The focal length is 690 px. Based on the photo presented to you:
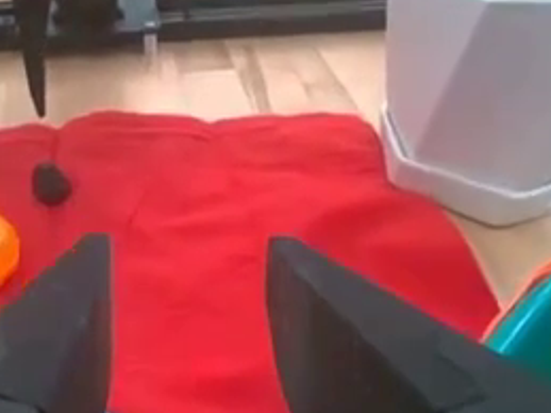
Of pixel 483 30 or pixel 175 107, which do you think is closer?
pixel 483 30

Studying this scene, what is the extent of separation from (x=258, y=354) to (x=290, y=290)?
0.252 metres

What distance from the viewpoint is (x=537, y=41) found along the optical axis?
14.59 inches

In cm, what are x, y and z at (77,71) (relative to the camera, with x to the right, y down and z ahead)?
(-16.6, -11.4, 56.0)

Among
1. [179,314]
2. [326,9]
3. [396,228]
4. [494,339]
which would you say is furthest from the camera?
[326,9]

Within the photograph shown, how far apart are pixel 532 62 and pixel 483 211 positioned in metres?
0.098

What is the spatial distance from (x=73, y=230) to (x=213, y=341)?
0.372 ft

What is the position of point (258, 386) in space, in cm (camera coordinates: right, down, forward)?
(-0.9, 8.2, 32.9)

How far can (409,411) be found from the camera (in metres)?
0.069

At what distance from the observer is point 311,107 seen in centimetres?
53.7

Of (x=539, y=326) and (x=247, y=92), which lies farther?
(x=247, y=92)

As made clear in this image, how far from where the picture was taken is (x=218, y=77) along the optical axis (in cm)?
56.5

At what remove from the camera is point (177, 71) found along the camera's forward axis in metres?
0.571

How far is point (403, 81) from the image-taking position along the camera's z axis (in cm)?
44.0

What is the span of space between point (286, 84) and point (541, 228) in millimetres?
214

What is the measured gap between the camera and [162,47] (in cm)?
60.2

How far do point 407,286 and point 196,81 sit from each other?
0.257m

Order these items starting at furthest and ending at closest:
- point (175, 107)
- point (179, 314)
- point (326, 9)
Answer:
1. point (326, 9)
2. point (175, 107)
3. point (179, 314)

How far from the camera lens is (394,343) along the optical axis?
0.254 feet

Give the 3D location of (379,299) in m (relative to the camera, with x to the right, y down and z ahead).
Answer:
(0.012, 0.011, 0.089)

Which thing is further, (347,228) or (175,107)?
(175,107)

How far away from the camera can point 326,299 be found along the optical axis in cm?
8.7

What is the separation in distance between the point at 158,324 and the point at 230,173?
0.136 m
